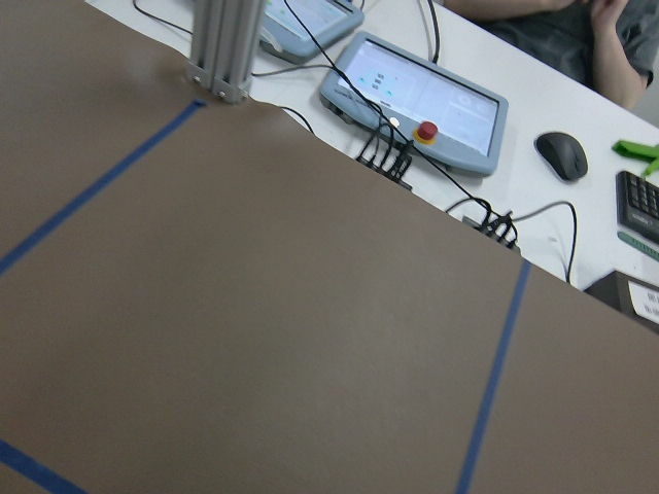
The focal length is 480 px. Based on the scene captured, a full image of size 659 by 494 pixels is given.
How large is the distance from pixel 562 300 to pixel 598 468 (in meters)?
0.170

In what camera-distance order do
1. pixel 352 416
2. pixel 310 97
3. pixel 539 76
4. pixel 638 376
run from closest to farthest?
pixel 352 416 < pixel 638 376 < pixel 310 97 < pixel 539 76

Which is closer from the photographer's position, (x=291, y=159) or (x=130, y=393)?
(x=130, y=393)

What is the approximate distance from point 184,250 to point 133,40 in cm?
28.4

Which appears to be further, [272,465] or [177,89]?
[177,89]

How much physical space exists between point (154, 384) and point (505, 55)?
97.3cm

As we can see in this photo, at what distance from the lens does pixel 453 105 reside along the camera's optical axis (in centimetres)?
79.4

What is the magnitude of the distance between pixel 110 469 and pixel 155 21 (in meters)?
0.662

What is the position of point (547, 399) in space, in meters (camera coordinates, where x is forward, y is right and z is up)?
(0.440, 0.200, -0.143)

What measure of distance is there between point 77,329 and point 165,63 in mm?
322

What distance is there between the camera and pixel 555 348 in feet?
1.561

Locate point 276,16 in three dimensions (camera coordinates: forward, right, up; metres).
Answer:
(0.782, -0.089, 0.376)

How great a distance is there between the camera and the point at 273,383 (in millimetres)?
373

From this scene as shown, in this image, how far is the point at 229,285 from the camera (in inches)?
16.10

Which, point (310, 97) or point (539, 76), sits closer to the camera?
point (310, 97)

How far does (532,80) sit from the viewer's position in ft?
3.224

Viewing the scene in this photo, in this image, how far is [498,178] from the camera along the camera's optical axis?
0.768 meters

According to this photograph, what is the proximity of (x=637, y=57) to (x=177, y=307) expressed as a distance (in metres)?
1.300

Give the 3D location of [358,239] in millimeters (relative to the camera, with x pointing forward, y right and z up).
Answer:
(479, 28, 6)

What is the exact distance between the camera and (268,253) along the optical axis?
17.25 inches

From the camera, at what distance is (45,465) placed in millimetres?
301

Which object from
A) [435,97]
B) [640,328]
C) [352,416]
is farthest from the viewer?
[435,97]

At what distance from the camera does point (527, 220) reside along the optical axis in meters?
0.733
